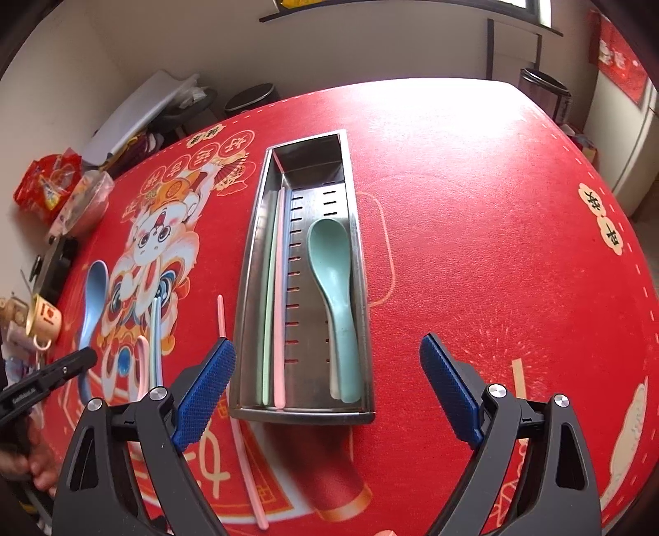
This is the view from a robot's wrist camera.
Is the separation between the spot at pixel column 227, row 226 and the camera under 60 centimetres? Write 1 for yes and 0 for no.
1
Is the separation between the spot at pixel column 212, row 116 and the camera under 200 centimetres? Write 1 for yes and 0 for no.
1
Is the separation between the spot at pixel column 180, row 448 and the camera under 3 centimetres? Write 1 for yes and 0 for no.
0
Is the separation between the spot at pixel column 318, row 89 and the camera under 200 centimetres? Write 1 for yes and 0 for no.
1
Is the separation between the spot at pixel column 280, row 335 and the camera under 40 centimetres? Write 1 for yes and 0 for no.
1
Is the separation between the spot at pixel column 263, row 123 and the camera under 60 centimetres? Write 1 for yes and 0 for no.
1
